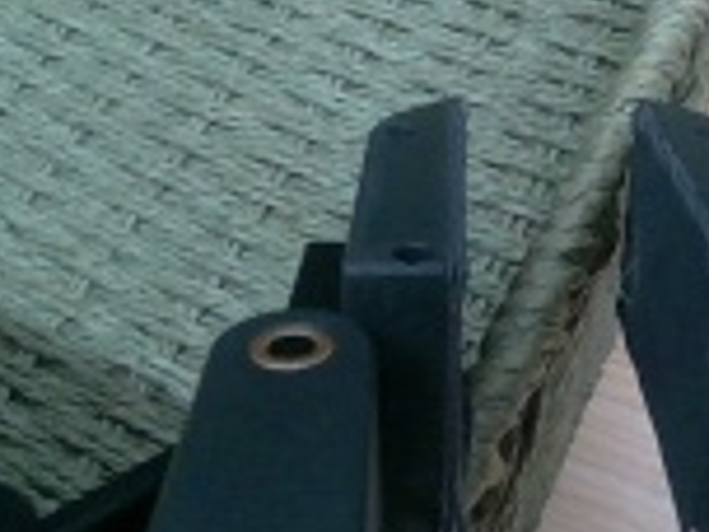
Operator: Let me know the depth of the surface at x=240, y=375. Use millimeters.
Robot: Approximately 71 mm
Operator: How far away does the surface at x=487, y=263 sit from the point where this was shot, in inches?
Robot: Approximately 8.6 in
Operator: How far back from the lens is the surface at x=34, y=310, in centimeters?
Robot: Approximately 22.5 cm
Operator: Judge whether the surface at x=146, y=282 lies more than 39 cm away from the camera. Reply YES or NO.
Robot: NO
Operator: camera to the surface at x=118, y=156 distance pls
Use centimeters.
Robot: Approximately 24.2 cm
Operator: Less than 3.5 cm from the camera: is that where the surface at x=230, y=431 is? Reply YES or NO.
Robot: NO
